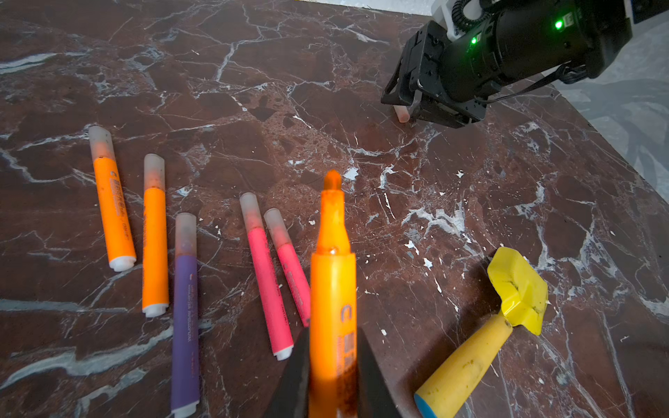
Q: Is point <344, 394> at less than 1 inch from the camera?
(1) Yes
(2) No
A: 2
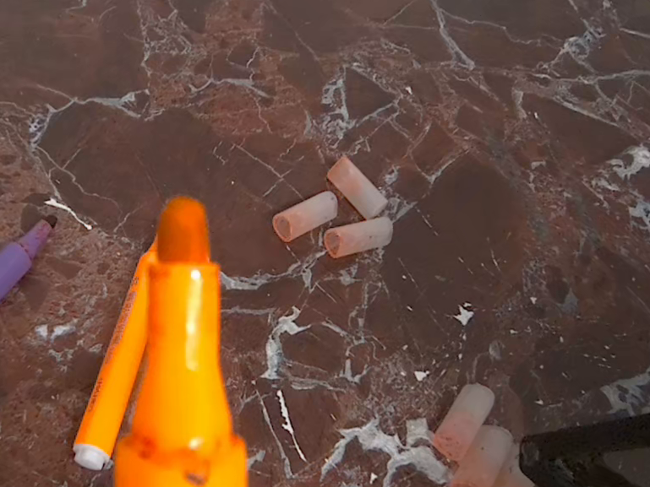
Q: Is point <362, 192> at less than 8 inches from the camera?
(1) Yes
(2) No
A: 2
